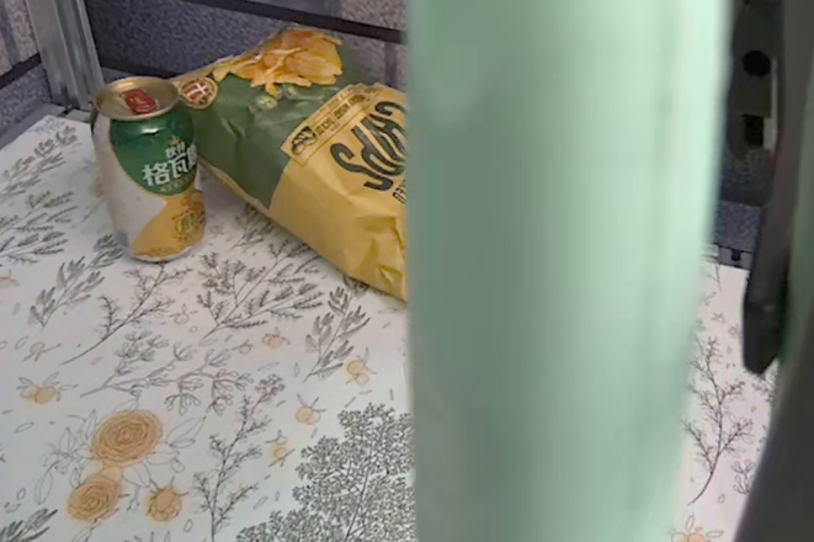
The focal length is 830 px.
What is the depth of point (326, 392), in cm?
53.6
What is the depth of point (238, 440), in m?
0.504
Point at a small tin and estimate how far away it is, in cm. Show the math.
Position in the image: (152, 194)
Opposite edges: (134, 78), (161, 262)
Apparent size = sqrt((161 - 134)^2 + (262 - 78)^2) = 186 px
Physical size: about 12.5 cm
Distance from the camera = focal length * physical size / apparent size = 830 * 12.5 / 186 = 55.8 cm
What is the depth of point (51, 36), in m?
0.790
